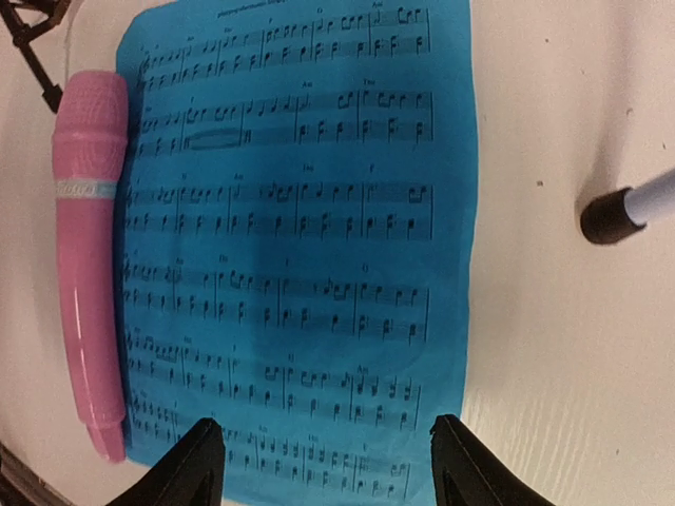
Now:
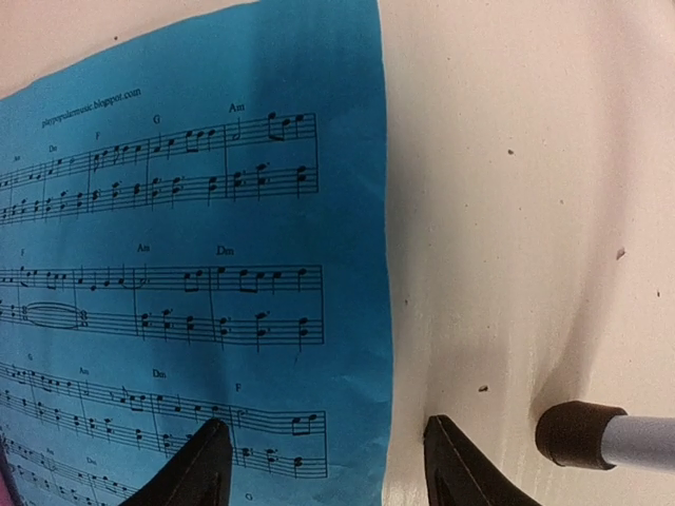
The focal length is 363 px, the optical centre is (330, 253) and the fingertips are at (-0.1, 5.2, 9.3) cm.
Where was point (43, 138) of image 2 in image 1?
[219, 24]
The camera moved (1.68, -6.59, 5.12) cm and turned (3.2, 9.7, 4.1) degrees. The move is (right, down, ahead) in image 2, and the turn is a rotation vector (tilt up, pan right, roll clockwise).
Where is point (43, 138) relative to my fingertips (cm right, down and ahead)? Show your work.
Match in image 1: (219, 24)
Lens distortion: too large to triangulate
Depth by eye ≈ 10.9 cm
Right of the camera ≈ -11.5 cm
Down from the camera ≈ -4.6 cm
From the fingertips = (right, down, depth) − fingertips = (-11.5, -4.6, 10.9) − (-0.1, 5.2, 9.3) = (-11.4, -9.8, 1.6) cm
Between the fingers? no
